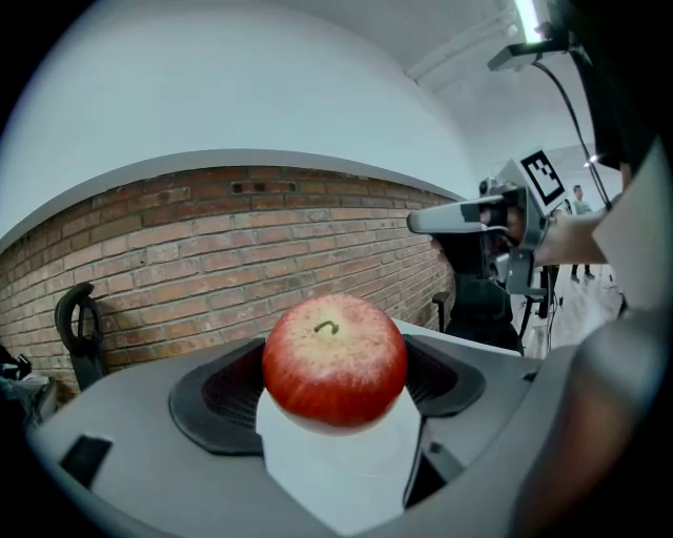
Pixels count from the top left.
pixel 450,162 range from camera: 109.7 centimetres.
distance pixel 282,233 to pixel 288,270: 12.6 centimetres.
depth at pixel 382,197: 76.7 centimetres.
